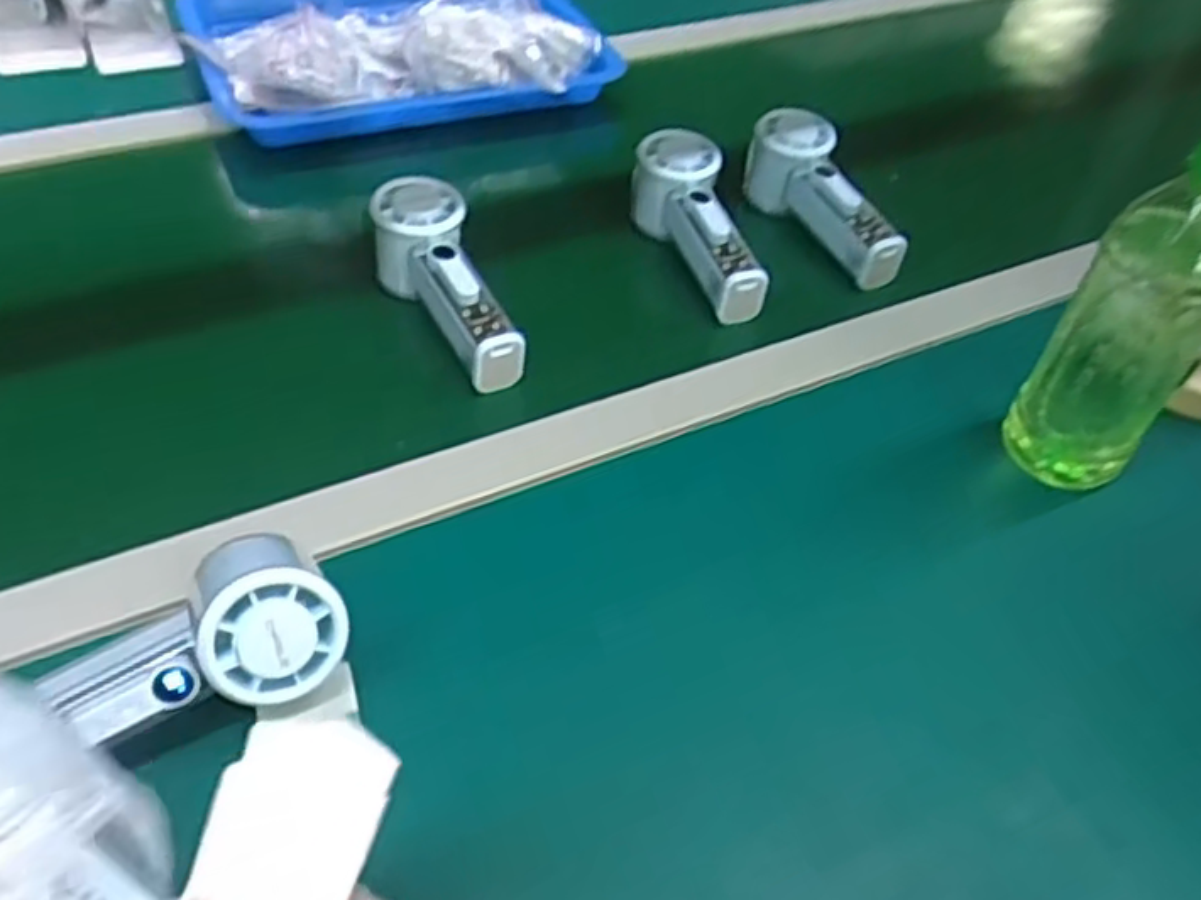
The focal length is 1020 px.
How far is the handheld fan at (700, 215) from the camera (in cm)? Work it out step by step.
Opposite edges: (656, 131), (730, 326)
Real size ≈ 14.2 cm
Apparent size = √((730 - 656)² + (326 - 131)²) = 209 px
Distance from the camera = focal length · real size / apparent size = 1020 · 14.2 / 209 = 69.3 cm
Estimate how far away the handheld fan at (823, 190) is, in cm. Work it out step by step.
Opposite edges: (752, 133), (906, 252)
Real size ≈ 14.0 cm
Apparent size = √((906 - 752)² + (252 - 133)²) = 195 px
Distance from the camera = focal length · real size / apparent size = 1020 · 14.0 / 195 = 73.2 cm
